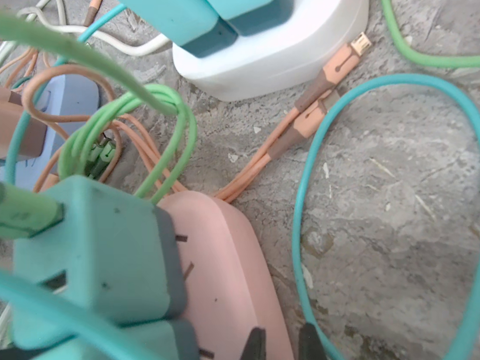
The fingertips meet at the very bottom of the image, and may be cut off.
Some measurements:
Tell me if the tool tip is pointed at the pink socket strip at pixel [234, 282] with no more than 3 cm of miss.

Yep.

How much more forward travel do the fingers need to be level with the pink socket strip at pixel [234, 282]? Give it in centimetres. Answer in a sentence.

Projected onto the approach axis, the distance from the fingertips to the pink socket strip at pixel [234, 282] comes to 1.3 cm.

